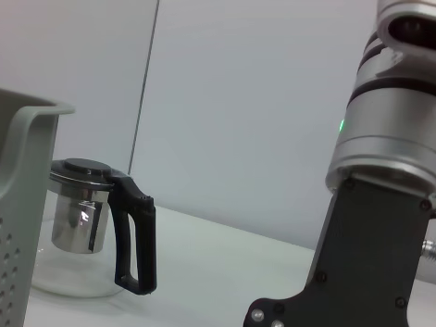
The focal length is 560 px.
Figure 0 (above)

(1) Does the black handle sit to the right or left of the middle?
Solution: left
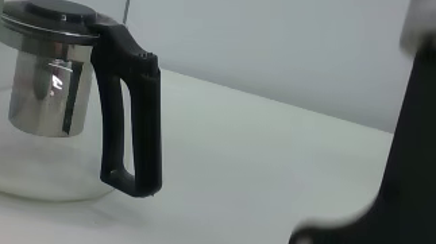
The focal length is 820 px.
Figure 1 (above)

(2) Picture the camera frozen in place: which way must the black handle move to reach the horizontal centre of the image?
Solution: right
